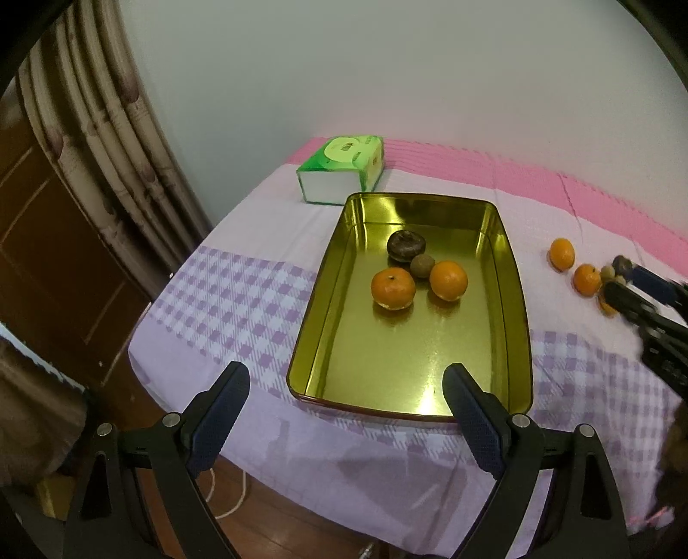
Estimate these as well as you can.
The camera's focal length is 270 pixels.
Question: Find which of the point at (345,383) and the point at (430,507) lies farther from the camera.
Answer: point at (345,383)

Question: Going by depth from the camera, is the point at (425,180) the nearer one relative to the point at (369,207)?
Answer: no

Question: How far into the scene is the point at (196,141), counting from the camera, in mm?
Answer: 697

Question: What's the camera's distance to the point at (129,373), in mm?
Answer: 832

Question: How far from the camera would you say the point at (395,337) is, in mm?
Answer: 238

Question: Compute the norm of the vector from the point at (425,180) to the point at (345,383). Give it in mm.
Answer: 337

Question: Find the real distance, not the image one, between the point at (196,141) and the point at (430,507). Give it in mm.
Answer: 1050

